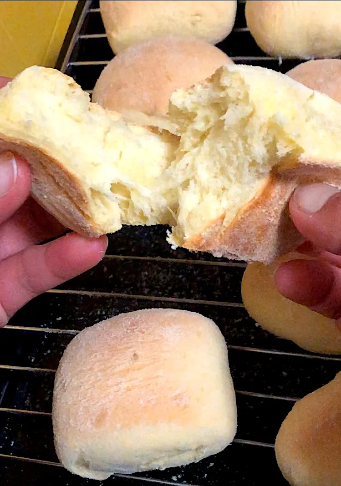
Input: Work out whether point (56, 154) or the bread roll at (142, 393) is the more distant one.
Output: The bread roll at (142, 393).
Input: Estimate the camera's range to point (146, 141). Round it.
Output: 27 cm.
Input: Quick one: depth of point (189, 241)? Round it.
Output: 26 cm.
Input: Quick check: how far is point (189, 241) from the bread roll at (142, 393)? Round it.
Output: 7 cm.
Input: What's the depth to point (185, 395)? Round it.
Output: 29 cm.
